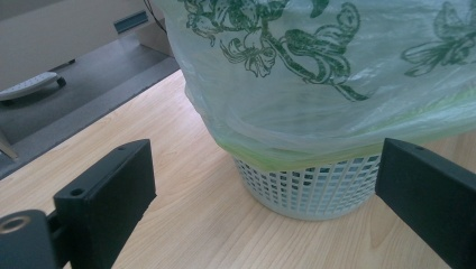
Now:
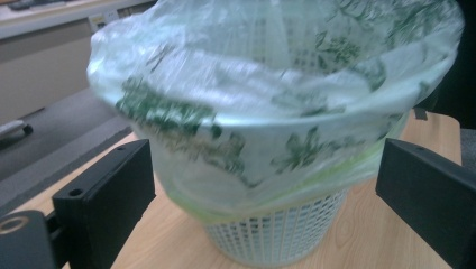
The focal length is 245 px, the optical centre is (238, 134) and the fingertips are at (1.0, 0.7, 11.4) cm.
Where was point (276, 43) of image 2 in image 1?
out of view
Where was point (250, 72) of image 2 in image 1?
out of view
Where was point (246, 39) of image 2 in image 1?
out of view
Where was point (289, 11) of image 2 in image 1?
out of view
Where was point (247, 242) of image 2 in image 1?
[295, 194]
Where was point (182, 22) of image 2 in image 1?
out of view
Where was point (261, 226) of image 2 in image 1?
[315, 178]
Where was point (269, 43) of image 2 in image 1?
out of view
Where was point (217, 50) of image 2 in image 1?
out of view
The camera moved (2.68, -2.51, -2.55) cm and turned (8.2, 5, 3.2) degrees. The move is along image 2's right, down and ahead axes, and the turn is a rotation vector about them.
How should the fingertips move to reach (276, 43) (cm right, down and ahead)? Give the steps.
In image 1: out of view, so can't triangulate
Estimated depth ≈ 32.3 cm
Right of the camera ≈ 5.1 cm
Down from the camera ≈ -12.2 cm
Offset = (right, down, depth) - fingertips = (5.1, -12.2, 32.3) - (1.0, 0.7, 11.4) = (4.1, -12.9, 20.9) cm
Would closing now pinch that exact spot? no
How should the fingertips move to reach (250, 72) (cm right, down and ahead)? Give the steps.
In image 1: out of view, so can't triangulate
Estimated depth ≈ 13.8 cm
Right of the camera = (x - centre x) · depth / focal length = (250 - 238) · 13.8 / 245 = 0.7 cm
Down from the camera = (y - centre y) · depth / focal length = (72 - 134) · 13.8 / 245 = -3.5 cm
Offset = (right, down, depth) - fingertips = (0.7, -3.5, 13.8) - (1.0, 0.7, 11.4) = (-0.3, -4.2, 2.4) cm
Would closing now pinch that exact spot? no
